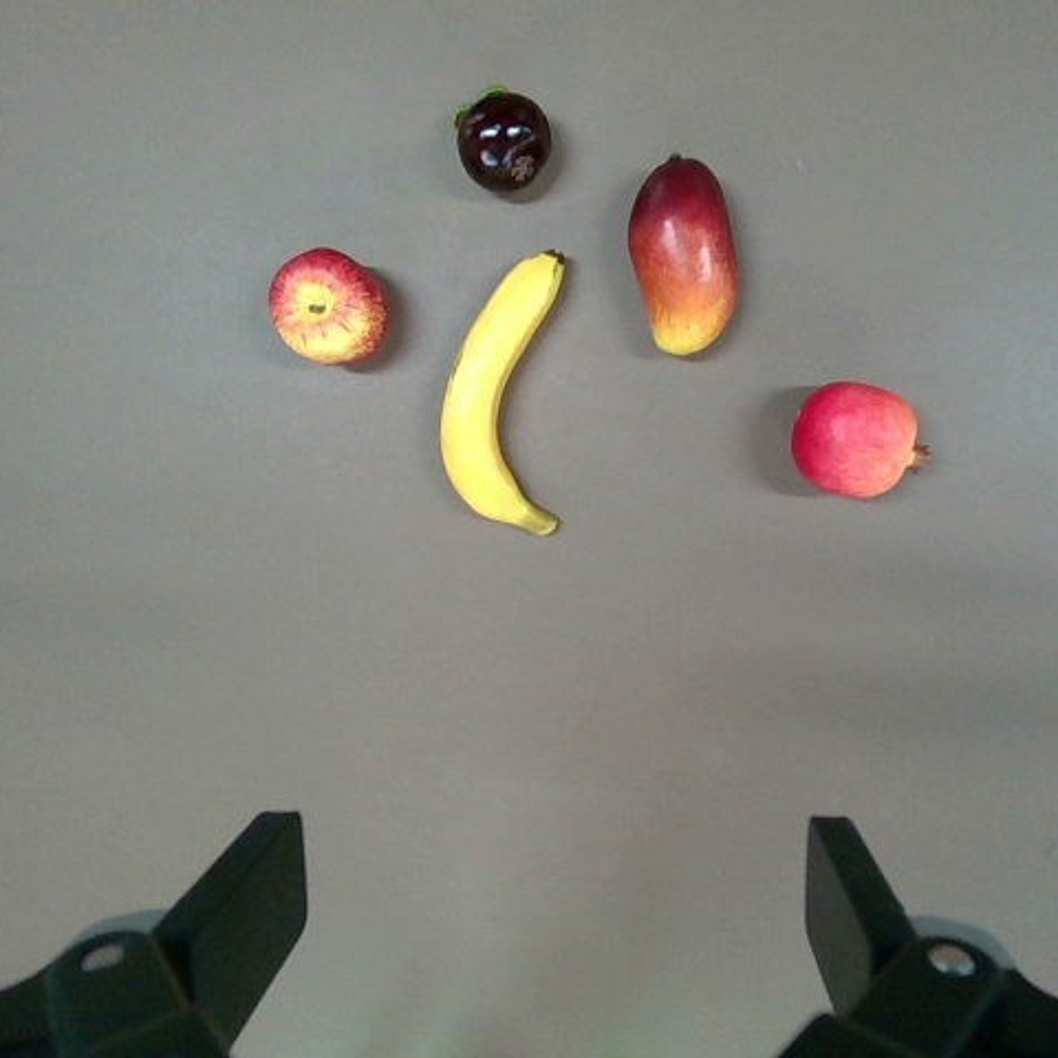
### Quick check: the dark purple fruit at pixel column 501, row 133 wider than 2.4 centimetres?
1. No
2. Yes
2

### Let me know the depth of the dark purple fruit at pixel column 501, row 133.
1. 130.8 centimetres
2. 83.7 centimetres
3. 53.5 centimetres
3

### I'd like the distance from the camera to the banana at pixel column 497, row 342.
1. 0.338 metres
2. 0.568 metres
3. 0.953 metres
2

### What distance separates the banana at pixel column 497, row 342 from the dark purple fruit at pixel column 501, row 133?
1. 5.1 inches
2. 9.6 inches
1

